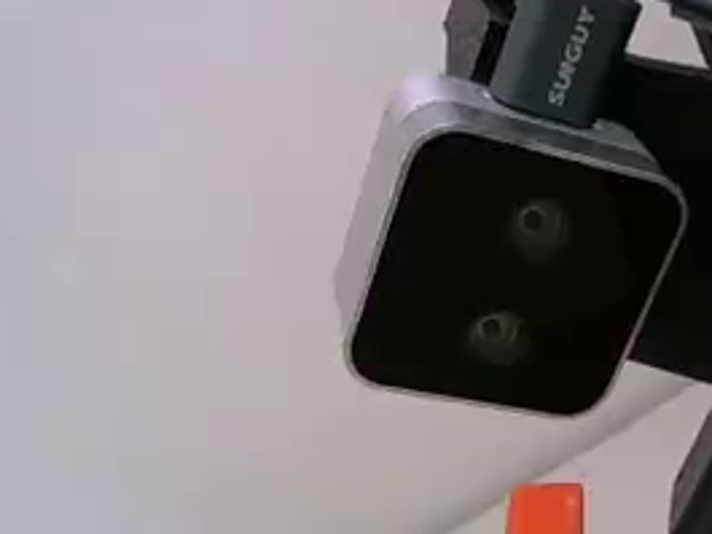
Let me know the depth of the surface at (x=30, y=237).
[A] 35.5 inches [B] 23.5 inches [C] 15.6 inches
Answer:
A
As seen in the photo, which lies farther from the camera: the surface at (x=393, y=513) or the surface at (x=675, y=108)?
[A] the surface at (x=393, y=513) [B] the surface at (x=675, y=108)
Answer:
A
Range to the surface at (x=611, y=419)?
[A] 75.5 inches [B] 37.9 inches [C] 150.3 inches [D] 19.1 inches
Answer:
B
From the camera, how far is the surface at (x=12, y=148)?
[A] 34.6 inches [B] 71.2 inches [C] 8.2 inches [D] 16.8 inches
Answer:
A
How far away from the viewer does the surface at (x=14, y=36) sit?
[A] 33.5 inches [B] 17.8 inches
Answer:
A
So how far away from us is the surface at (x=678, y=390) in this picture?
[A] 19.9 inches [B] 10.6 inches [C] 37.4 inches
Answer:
C
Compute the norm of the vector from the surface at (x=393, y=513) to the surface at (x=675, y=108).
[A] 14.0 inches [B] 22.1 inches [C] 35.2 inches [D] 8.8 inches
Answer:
C
